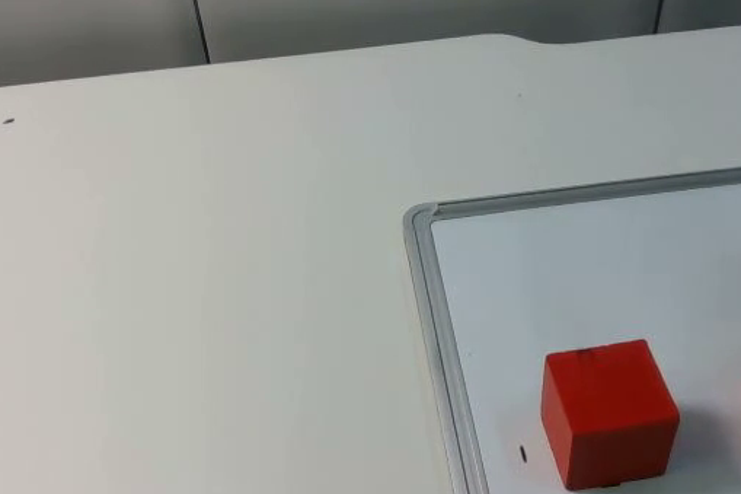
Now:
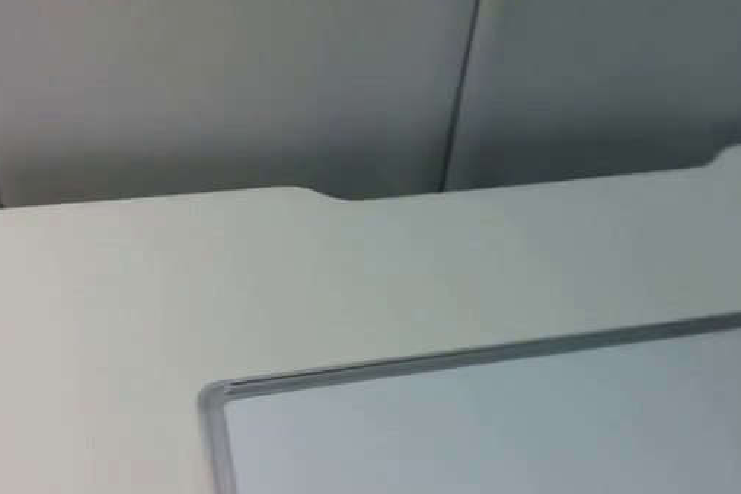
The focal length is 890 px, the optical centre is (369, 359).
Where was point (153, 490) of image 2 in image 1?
[363, 298]
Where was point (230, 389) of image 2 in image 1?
[437, 210]
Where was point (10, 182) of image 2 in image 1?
[221, 45]
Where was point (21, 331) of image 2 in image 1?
[235, 166]
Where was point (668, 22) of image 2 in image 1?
out of view
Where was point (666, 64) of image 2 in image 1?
out of view
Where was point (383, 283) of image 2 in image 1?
[593, 115]
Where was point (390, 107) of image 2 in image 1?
out of view
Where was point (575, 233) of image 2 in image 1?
out of view
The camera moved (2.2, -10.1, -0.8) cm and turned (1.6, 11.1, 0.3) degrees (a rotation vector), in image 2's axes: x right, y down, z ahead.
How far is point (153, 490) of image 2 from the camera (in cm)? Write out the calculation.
In image 1: (363, 298)
Lens distortion: small
Corrected for the turn = (363, 298) rotated by (-1.6, -11.1, -0.3) degrees = (188, 323)
Shift in y = 323 - 490 = -167 px
Pixels from centre = 323 - 359 = -36 px
Depth = (focal length * move down - pixels from centre * move ahead) / shift = (890 * (-10.1) - (-36) * (-0.8)) / (-167) = (-8989 - 28.8) / (-167) = -9017.8 / (-167) = 54.0 cm
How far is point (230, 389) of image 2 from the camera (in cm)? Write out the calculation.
In image 1: (437, 210)
Lens distortion: small
Corrected for the turn = (437, 210) rotated by (-1.6, -11.1, -0.3) degrees = (263, 235)
Shift in y = 235 - 389 = -154 px
Pixels from centre = 235 - 359 = -124 px
Depth = (focal length * move down - pixels from centre * move ahead) / shift = (890 * (-10.1) - (-124) * (-0.8)) / (-154) = (-8989 - 99.2) / (-154) = -9088.2 / (-154) = 59.0 cm
